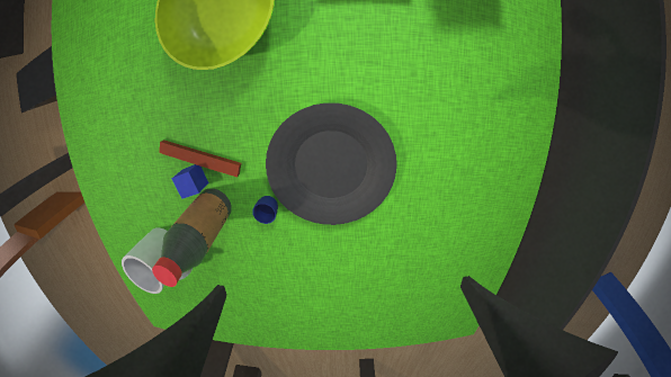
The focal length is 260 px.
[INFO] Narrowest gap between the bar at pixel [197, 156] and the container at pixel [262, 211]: 4 centimeters
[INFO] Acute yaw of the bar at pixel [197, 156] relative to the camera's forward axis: 72 degrees
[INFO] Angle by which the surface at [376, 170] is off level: 21 degrees
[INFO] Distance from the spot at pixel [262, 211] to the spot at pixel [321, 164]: 11 centimeters
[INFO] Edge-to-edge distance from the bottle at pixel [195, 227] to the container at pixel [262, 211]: 4 centimeters
